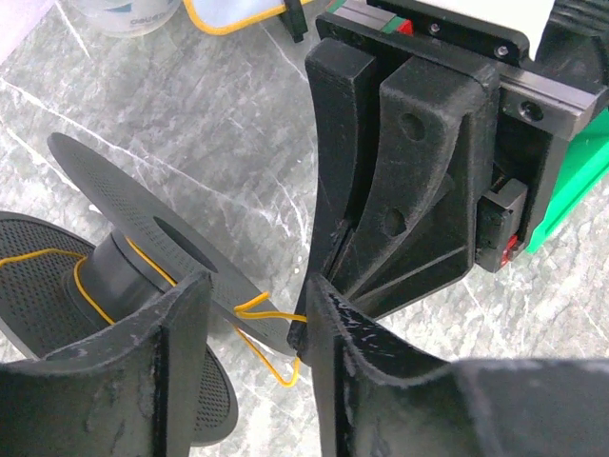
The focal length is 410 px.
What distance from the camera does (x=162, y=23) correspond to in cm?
37.8

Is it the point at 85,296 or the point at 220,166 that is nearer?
the point at 85,296

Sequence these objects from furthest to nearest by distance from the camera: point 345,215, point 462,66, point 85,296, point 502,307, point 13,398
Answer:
point 502,307 > point 85,296 > point 345,215 > point 462,66 > point 13,398

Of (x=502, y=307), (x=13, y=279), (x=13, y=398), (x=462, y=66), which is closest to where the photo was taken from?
(x=13, y=398)

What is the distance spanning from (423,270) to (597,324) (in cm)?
29.1

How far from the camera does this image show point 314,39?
1.254 feet

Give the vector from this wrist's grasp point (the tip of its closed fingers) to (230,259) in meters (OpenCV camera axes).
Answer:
(-0.049, 0.009, 0.212)

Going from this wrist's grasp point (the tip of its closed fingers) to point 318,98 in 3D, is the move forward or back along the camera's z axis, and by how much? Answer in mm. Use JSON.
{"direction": "back", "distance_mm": 21}

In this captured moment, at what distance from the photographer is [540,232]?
0.33 metres

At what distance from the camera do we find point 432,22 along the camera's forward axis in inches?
4.37

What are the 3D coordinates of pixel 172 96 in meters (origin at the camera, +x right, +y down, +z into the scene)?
(-0.122, -0.122, 0.373)

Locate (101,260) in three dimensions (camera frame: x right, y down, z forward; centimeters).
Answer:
(-11.5, 1.8, 22.4)

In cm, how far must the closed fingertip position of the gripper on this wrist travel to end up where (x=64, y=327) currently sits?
11.4

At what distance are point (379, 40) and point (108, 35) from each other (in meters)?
0.36

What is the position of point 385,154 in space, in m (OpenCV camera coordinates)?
(0.023, -0.021, 0.117)

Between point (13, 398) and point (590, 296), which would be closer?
point (13, 398)

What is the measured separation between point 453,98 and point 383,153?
0.088ft

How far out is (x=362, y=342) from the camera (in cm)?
8.4

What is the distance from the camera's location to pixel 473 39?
0.11m

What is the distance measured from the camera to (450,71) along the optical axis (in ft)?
0.33

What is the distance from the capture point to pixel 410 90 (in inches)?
3.93

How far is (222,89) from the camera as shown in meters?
0.38

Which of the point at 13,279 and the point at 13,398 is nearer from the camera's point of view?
the point at 13,398

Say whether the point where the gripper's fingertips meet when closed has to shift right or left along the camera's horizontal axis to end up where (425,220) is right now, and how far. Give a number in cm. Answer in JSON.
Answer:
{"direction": "right", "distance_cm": 6.1}

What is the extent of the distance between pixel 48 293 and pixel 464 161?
20.3 centimetres

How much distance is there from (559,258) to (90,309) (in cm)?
37.2

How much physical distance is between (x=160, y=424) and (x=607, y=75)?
16.0 centimetres
